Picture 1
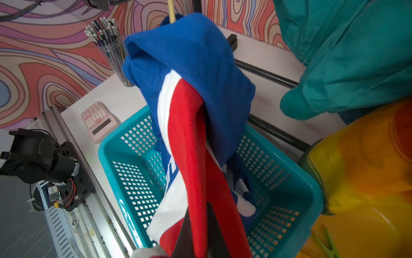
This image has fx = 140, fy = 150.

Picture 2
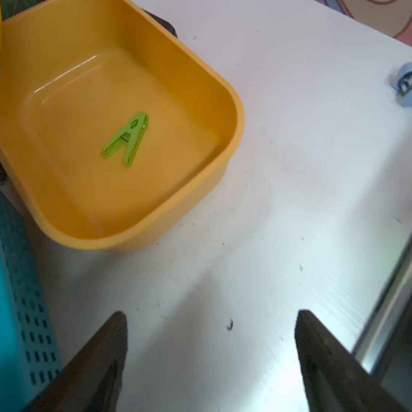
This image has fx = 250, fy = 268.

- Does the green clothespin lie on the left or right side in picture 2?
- left
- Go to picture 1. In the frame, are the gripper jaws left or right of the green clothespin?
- left
